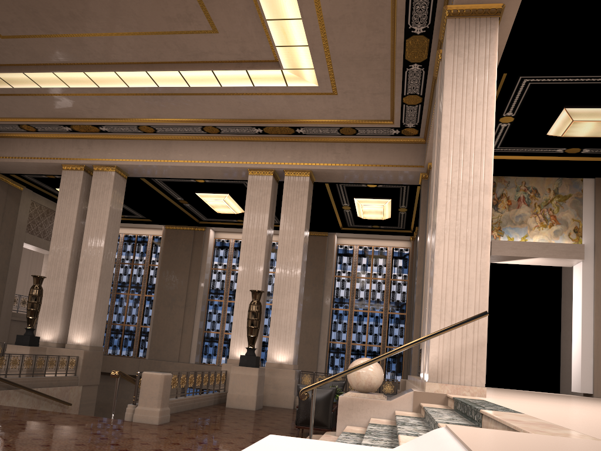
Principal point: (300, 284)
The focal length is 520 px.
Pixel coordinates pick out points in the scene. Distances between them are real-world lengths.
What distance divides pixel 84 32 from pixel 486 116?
8.31 m

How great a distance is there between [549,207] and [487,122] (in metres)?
7.07

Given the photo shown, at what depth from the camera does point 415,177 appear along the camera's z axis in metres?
13.9

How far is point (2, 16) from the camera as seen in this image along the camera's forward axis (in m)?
10.3

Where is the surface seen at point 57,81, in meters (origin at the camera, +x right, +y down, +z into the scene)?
(-5.85, -4.89, 12.47)

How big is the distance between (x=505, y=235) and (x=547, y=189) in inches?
61.7

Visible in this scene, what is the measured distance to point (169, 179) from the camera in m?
16.5

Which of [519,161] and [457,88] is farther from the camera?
[519,161]

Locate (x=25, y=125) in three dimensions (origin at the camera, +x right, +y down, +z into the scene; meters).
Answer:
(-8.01, -4.63, 15.06)

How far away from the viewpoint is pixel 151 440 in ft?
22.4

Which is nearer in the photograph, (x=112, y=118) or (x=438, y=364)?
(x=438, y=364)

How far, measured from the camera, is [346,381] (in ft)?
43.4

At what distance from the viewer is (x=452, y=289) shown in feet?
22.1

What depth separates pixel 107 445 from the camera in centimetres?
626

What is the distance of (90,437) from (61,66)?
362 inches

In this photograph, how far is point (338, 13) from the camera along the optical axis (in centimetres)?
912

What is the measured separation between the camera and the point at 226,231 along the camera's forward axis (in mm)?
22004

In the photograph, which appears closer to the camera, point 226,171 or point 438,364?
point 438,364

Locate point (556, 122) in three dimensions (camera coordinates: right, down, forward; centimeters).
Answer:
(520, -329, 1049)

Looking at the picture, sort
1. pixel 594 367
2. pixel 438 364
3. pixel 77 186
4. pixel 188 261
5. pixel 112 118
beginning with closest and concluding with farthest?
pixel 438 364
pixel 594 367
pixel 112 118
pixel 77 186
pixel 188 261

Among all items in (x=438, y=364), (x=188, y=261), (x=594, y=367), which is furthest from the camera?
(x=188, y=261)

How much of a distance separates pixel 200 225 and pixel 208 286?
2.57 meters

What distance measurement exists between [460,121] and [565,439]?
18.2 feet
